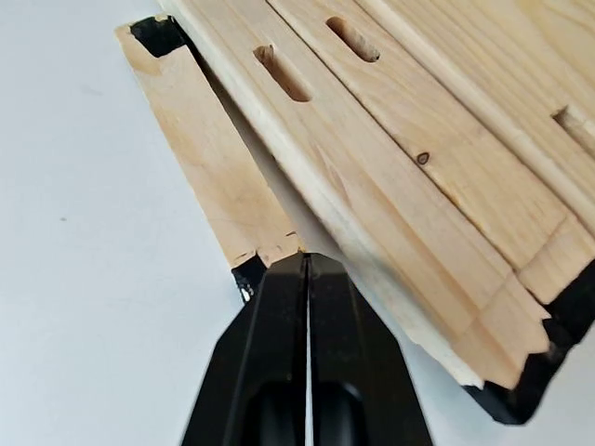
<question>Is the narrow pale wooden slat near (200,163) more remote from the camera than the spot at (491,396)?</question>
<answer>Yes.</answer>
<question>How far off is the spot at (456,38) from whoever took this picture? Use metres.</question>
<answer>I'd say 0.135 metres.</answer>
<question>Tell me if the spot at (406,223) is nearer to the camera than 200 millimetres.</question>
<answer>Yes.</answer>
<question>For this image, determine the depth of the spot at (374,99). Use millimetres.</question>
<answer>About 122 millimetres.</answer>
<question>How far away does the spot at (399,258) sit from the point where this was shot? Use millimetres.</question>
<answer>Estimated at 97 millimetres.</answer>
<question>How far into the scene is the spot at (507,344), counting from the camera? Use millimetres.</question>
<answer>86 millimetres, roughly.</answer>
